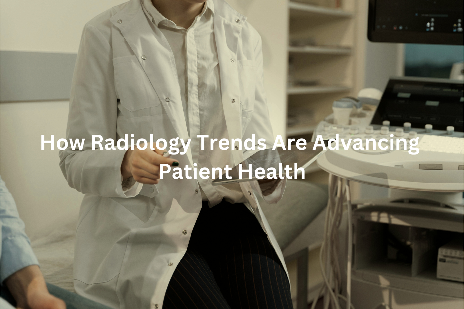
1. Work out how much farther the examination bed at (282, 219) lies from the camera than point (159, 122) does.
(a) 0.32 metres (b) 0.53 metres
b
2. I want to know how far the tablet is from the camera.
(a) 2.42 metres (b) 3.52 metres (c) 1.67 metres (d) 1.15 metres
d
3. Can you tell if point (151, 198) is more than 2 metres away from the camera?
(a) Yes (b) No
b
4. Range to point (112, 108)?
(a) 0.59 metres (b) 1.22 metres (c) 2.53 metres (d) 0.29 metres
b
5. What depth would a depth sensor at the camera report for point (389, 231)?
(a) 1.64 metres (b) 2.67 metres (c) 4.36 metres (d) 1.00 metres
a
